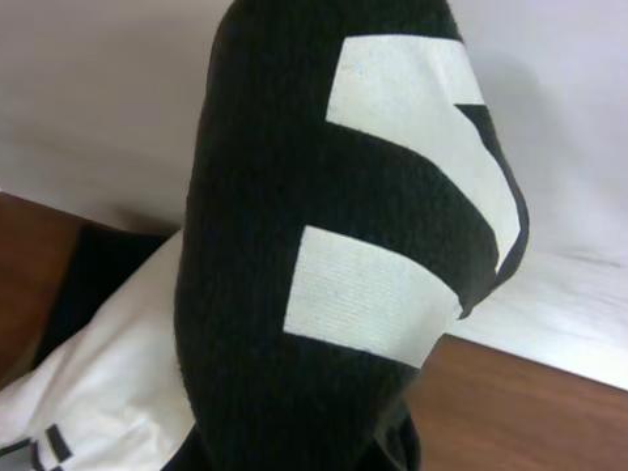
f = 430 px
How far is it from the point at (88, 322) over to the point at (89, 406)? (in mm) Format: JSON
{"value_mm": 63}
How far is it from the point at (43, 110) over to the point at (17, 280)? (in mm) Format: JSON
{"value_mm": 196}
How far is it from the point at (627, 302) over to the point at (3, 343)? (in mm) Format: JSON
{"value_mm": 504}
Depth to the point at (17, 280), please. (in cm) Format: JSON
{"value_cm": 40.0}
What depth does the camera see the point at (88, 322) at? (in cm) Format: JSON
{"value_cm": 31.8}
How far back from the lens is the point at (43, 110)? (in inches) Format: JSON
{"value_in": 11.7}
